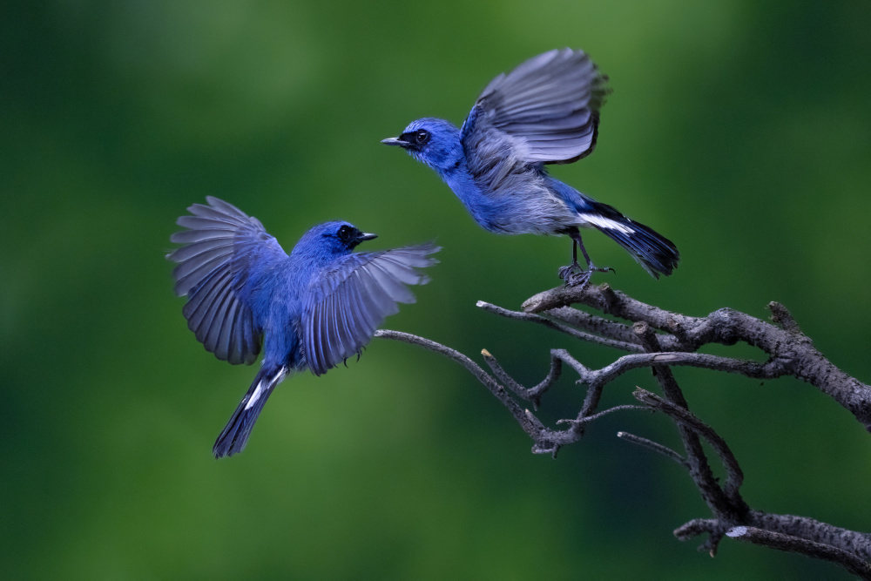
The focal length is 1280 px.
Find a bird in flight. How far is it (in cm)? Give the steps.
Position in the image: (284, 298)
Edge pixels: (182, 308), (428, 280)
Size in the image = √((428 - 182)² + (308 - 280)²) = 248 px
Physical size ≈ 11.5 cm
Distance = focal length × physical size / size in the image = 1280 × 11.5 / 248 = 59.4 cm
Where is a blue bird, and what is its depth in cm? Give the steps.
Position in the image: (523, 153)
Edge pixels: (476, 106), (669, 273)
Size in the image = √((669 - 476)² + (273 - 106)²) = 255 px
Physical size ≈ 11.0 cm
Distance = focal length × physical size / size in the image = 1280 × 11.0 / 255 = 55.2 cm
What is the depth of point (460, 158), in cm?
56.6
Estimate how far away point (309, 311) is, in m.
0.571
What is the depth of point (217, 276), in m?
0.617
